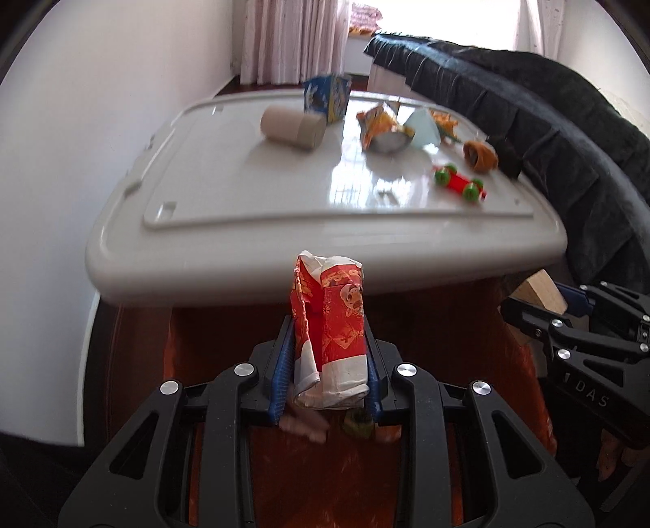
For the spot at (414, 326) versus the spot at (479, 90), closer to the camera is the spot at (414, 326).
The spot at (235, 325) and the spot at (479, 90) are 68.3 cm apart.
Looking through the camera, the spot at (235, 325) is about 24.1 cm away.
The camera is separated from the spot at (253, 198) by 22.8 cm.
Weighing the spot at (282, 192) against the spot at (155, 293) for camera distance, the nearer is the spot at (155, 293).
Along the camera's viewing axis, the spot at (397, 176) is 27.4 cm out.
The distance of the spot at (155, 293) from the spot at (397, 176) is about 27.7 cm.
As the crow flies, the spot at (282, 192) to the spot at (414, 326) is 23.6 cm.
